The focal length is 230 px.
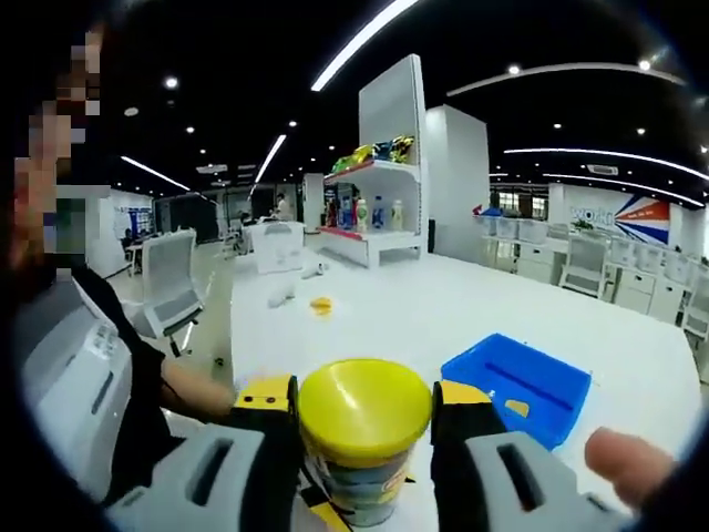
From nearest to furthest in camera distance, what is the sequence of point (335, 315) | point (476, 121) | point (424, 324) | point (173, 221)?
point (424, 324)
point (335, 315)
point (476, 121)
point (173, 221)

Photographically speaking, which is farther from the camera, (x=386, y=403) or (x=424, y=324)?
(x=424, y=324)

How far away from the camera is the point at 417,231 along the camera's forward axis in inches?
51.10

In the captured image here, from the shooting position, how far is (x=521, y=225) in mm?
2135

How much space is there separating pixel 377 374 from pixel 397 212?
1.259m

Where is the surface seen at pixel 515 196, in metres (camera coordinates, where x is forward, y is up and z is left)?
(5.717, 2.083, -4.437)

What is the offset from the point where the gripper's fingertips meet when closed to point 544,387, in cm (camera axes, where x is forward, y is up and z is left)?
(16.0, -16.2, -30.9)

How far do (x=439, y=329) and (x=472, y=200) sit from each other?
2972 mm

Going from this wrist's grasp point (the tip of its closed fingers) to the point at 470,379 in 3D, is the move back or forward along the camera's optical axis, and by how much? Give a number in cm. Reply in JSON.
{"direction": "forward", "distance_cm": 24.6}

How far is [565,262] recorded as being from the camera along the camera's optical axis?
173.3cm

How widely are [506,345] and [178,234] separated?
4.991 ft

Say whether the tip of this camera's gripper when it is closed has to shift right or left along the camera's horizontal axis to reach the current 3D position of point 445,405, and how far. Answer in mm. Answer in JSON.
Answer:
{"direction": "right", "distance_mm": 20}

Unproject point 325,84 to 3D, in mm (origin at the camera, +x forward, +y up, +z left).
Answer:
(2073, 2106, 478)

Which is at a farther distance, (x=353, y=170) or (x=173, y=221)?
(x=173, y=221)

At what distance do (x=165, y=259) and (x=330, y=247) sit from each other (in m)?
1.102

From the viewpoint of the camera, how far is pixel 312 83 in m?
2.041

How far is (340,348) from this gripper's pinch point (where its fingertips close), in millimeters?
410

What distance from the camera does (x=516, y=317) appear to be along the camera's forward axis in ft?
1.947

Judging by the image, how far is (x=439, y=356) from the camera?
1.526 feet

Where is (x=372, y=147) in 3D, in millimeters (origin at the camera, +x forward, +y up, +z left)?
(1158, 646, -34)

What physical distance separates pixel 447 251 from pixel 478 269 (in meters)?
1.840

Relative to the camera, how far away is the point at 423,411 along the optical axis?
0.268 ft

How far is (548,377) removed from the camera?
0.284 metres

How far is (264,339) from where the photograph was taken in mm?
534

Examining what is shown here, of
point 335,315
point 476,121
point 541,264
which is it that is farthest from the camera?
point 476,121

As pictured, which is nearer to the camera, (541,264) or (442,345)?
(442,345)

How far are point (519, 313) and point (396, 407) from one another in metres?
0.723
